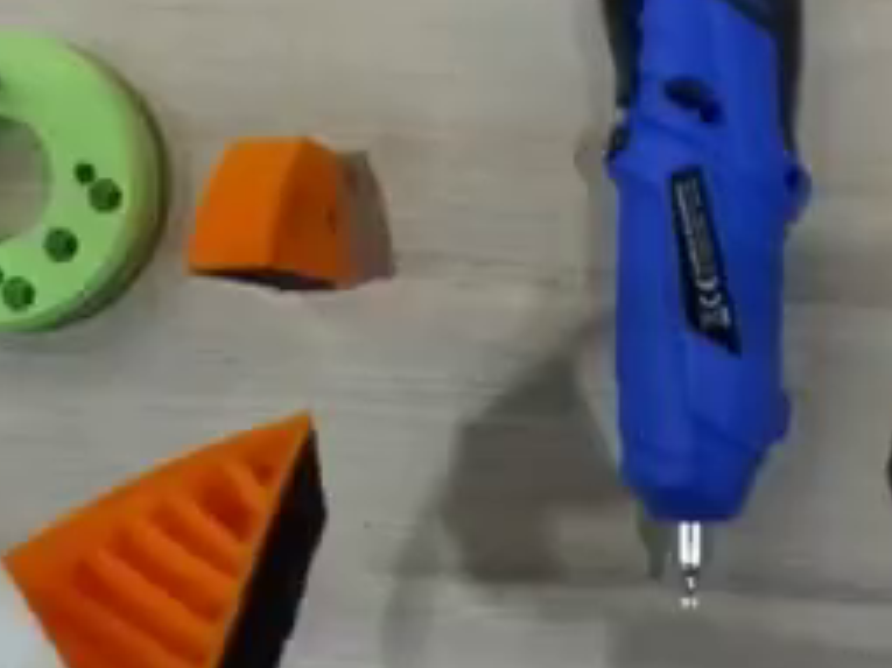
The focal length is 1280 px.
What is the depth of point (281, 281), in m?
0.352
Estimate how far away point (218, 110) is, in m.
0.389
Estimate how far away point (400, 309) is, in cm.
38.7
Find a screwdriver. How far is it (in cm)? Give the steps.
Location: (697, 127)
Edge pixels: (614, 190), (806, 185)
Size in pixels = √((806 − 614)² + (190 − 185)²) = 192 px
True size ≈ 5.4 cm
Depth = focal length × true size / size in pixels = 1280 × 5.4 / 192 = 36.0 cm
